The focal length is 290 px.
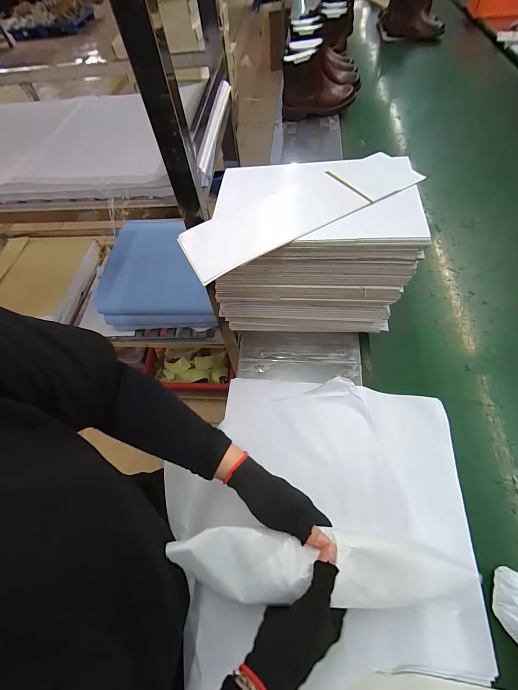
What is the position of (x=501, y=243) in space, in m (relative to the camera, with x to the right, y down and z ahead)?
(0.614, -0.257, 0.742)

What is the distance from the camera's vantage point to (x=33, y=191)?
1.743ft

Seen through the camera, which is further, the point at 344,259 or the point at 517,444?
the point at 517,444

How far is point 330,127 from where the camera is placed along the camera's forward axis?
40.57 inches

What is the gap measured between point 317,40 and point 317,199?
91.7 centimetres

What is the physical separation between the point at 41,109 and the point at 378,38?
5.740ft

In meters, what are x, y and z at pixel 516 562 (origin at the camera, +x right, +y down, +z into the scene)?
(0.358, 0.303, 0.408)

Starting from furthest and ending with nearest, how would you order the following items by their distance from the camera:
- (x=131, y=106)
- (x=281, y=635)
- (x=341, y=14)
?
(x=341, y=14) > (x=131, y=106) > (x=281, y=635)

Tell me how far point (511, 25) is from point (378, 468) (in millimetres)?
2239

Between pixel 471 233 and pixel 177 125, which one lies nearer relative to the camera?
pixel 177 125

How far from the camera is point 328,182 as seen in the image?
18.41 inches

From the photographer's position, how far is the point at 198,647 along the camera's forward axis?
0.370m

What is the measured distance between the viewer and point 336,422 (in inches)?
19.41

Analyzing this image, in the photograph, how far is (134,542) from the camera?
310 mm

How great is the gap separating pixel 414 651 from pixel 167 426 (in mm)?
418

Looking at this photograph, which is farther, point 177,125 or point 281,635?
point 177,125

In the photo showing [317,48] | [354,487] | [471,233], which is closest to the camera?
[354,487]

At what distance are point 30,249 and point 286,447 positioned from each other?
4.110 ft

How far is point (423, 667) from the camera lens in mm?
361

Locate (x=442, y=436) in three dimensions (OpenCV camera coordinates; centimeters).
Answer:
(30.1, 15.0, 48.2)

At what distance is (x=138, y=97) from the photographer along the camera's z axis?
620mm

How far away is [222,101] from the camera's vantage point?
0.617m

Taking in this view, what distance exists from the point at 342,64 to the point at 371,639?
5.289ft
